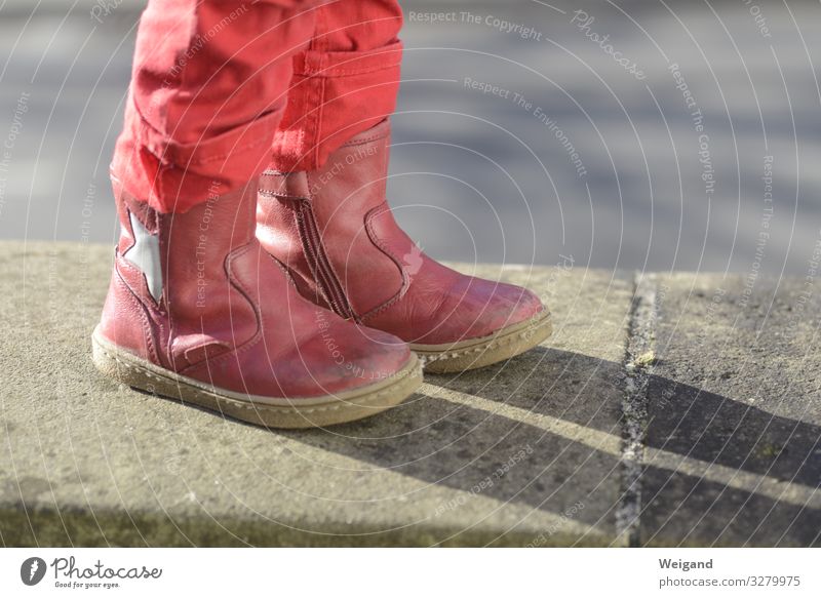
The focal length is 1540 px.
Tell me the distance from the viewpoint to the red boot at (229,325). approx. 73.7 cm
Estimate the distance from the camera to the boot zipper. approx. 78.7 cm
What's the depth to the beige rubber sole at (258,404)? approx. 73.4 cm
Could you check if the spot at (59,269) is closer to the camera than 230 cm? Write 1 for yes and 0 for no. 1
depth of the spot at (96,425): approx. 73.4 cm
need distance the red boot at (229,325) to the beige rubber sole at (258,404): approx. 4.0 cm
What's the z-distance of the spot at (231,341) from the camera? approx. 73.6 cm
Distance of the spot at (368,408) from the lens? approx. 73.4 cm
